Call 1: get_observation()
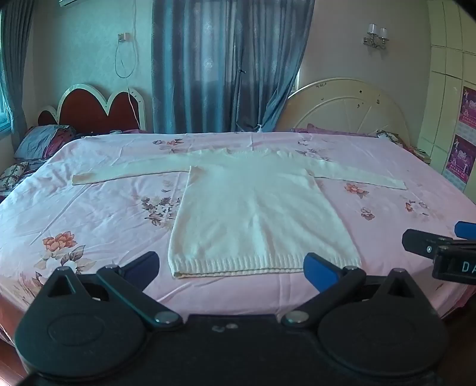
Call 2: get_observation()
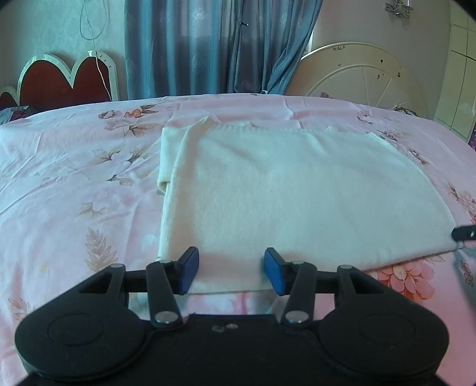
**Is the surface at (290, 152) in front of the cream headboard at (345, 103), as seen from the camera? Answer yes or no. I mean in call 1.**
yes

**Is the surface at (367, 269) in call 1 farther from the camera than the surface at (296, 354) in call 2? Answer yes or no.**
yes

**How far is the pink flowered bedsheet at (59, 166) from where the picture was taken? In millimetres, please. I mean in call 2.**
253 mm

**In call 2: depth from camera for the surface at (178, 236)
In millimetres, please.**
172 mm

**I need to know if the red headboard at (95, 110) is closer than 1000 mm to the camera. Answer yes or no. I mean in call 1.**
no

